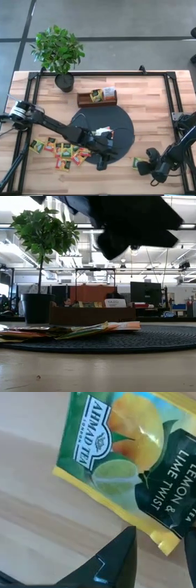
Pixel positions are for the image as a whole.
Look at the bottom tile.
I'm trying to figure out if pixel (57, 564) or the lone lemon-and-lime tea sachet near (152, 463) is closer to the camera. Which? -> the lone lemon-and-lime tea sachet near (152, 463)
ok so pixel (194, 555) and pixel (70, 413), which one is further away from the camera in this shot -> pixel (70, 413)
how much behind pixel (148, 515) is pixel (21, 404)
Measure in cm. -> 2cm
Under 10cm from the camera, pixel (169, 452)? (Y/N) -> Y
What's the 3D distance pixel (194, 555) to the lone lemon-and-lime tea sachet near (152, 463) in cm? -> 4cm
